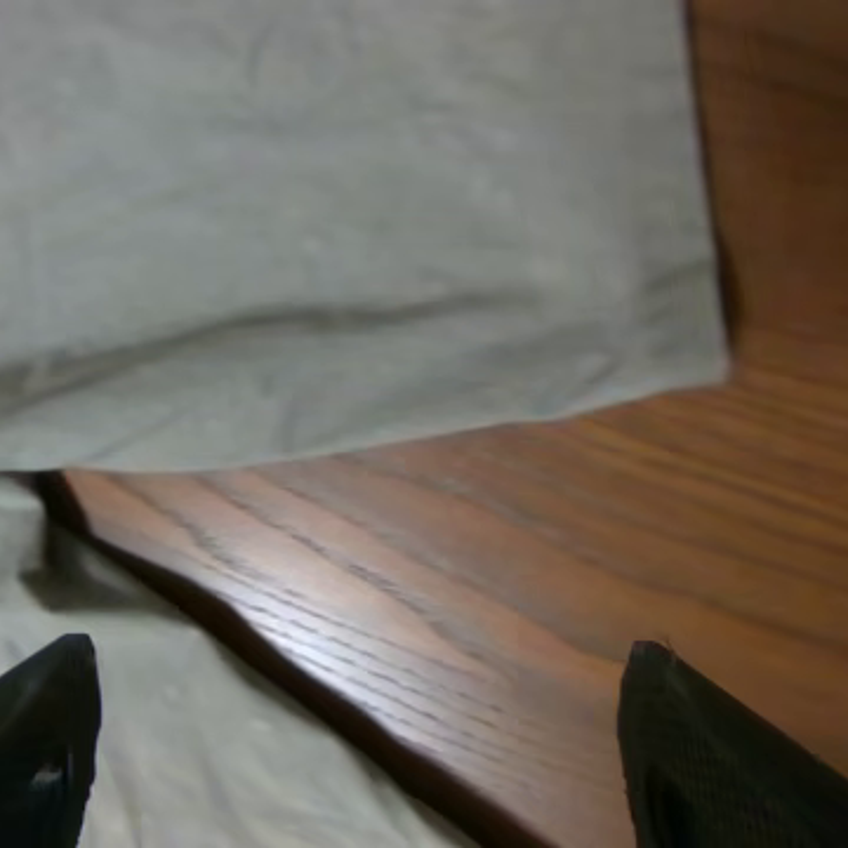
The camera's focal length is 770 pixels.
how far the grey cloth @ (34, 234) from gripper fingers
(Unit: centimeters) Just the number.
24.0
